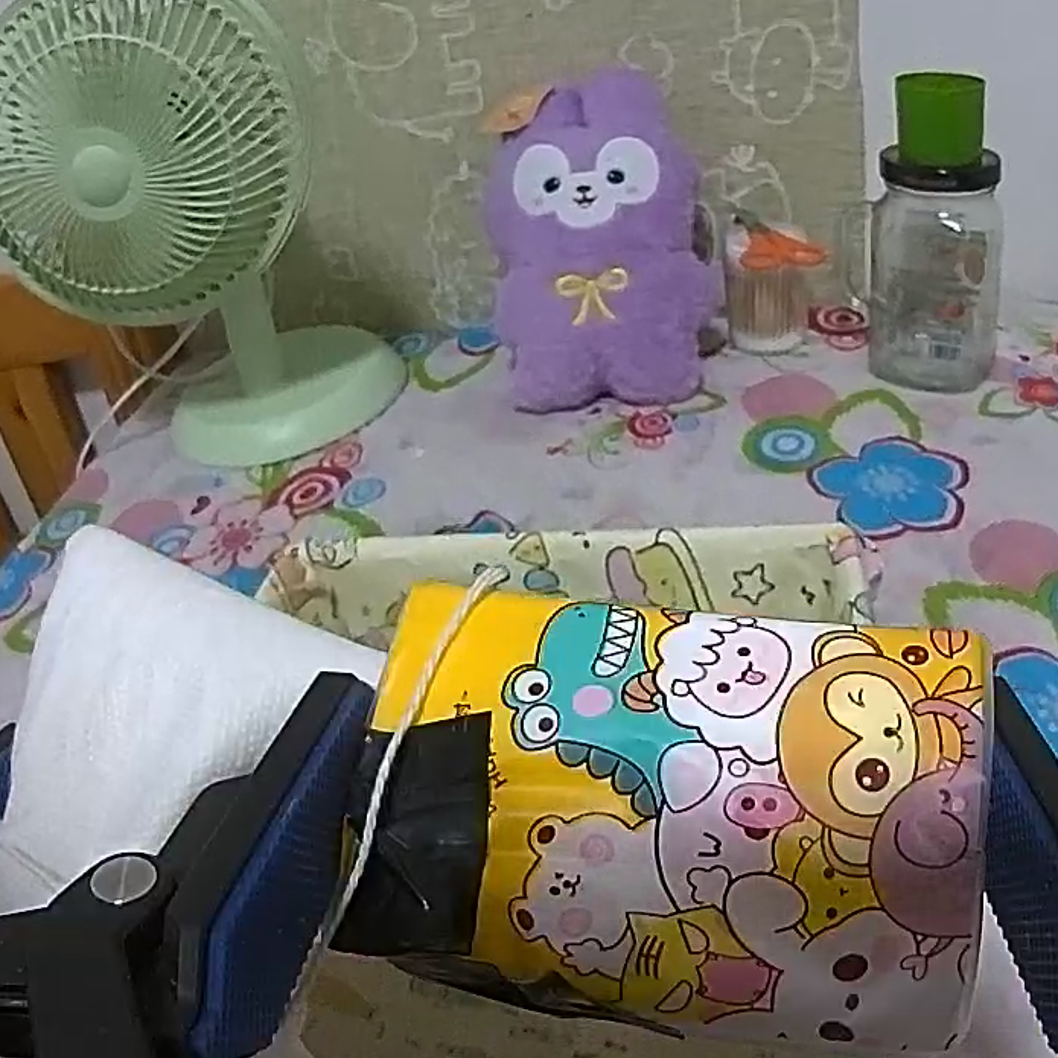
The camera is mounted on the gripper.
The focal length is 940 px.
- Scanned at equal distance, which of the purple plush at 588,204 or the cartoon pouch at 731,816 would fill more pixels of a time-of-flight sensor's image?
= the purple plush
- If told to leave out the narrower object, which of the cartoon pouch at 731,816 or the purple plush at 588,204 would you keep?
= the purple plush
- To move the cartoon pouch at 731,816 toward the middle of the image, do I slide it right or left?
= left
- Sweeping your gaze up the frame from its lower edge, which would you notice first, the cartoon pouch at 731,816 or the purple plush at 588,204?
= the cartoon pouch
